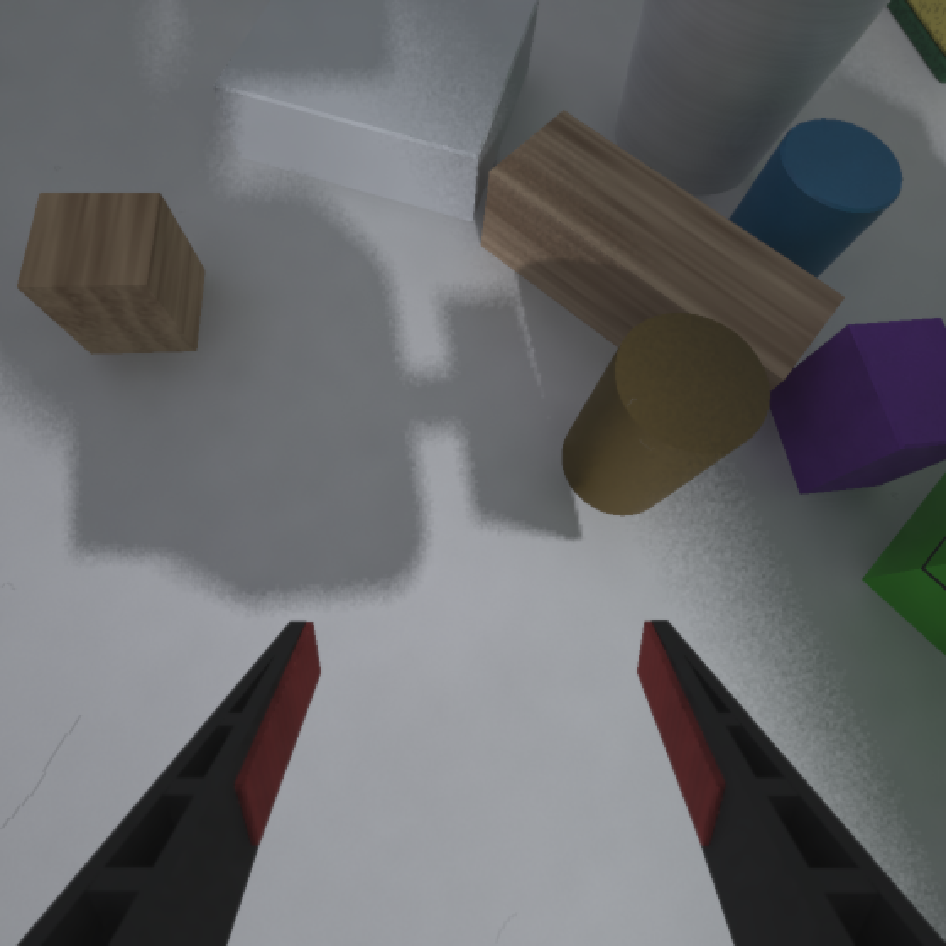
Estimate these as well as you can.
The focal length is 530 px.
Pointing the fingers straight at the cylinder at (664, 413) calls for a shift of 4 cm to the right and 4 cm up.
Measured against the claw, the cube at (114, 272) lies left.
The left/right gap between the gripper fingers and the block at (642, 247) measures 5 cm to the right.
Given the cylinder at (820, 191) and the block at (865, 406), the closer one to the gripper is the block.
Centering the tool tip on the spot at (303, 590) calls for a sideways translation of 5 cm to the left.
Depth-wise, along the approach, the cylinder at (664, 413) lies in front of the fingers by 2 cm.
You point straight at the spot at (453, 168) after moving 1 cm to the left and 10 cm up.
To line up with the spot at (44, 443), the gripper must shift left.
